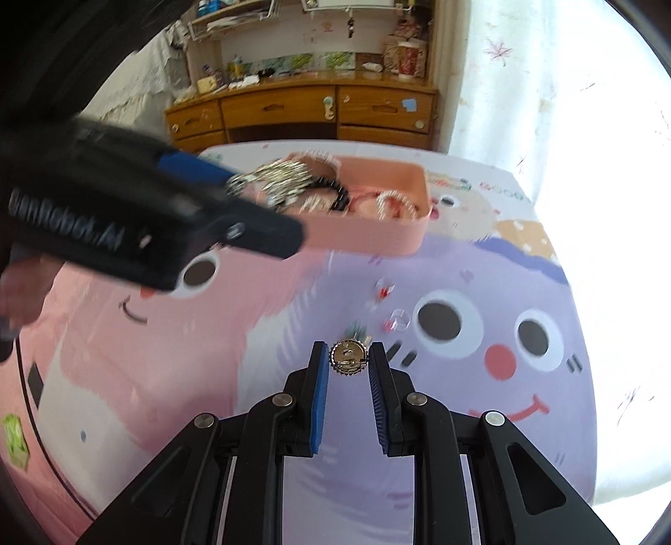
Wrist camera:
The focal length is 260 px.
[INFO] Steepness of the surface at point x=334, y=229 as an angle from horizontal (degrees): 89°
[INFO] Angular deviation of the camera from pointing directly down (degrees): 40°
